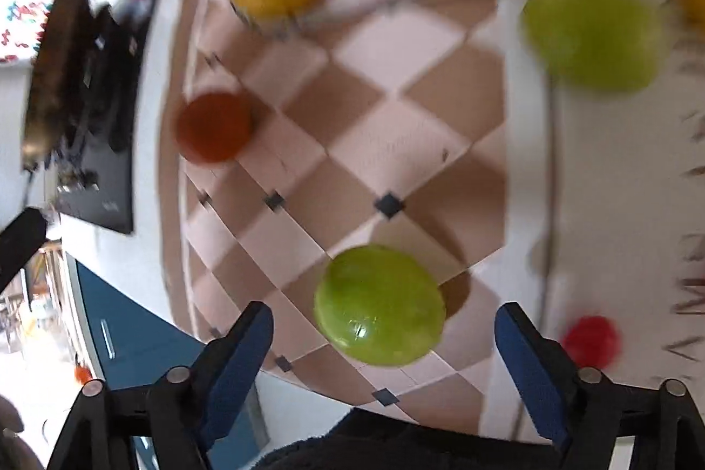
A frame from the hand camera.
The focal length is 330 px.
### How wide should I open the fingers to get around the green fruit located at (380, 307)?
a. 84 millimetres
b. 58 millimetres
b.

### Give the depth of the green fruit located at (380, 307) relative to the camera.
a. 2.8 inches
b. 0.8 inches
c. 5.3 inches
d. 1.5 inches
c.

